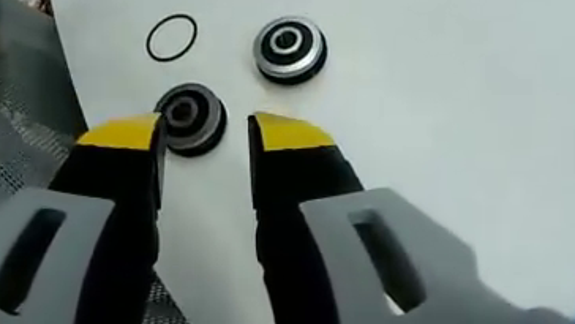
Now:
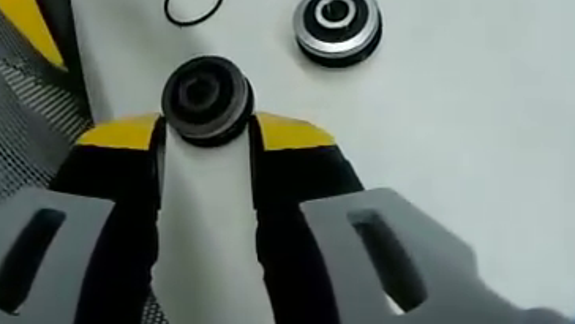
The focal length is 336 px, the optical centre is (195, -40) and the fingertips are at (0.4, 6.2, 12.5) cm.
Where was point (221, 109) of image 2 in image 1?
[200, 125]
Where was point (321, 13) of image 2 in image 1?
[275, 43]
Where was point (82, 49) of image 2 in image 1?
[77, 85]
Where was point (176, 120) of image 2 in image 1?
[165, 133]
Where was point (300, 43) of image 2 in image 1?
[260, 68]
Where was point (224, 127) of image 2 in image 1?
[203, 139]
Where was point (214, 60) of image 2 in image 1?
[192, 87]
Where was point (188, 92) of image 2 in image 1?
[173, 113]
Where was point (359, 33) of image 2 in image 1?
[306, 56]
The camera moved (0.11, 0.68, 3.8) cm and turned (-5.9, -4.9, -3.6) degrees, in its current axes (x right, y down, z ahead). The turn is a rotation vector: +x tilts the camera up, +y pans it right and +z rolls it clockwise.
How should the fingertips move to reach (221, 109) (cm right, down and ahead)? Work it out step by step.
Same point in image 1: (200, 125)
Lens distortion: too large to triangulate
Estimated depth ≈ 13.3 cm
Right of the camera ≈ 1.1 cm
Down from the camera ≈ 6.4 cm
Offset = (right, down, depth) - fingertips = (1.1, 6.4, 13.3) - (0.4, 6.2, 12.5) = (0.7, 0.2, 0.8) cm
Would closing now pinch that exact spot? maybe
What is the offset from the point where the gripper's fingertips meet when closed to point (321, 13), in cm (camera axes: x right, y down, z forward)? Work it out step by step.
Same point in image 1: (275, 43)
Lens distortion: too large to triangulate
Estimated depth ≈ 14.6 cm
Right of the camera ≈ 5.8 cm
Down from the camera ≈ 2.5 cm
Offset = (right, down, depth) - fingertips = (5.8, 2.5, 14.6) - (0.4, 6.2, 12.5) = (5.4, -3.7, 2.1) cm
Would closing now pinch that exact spot? no
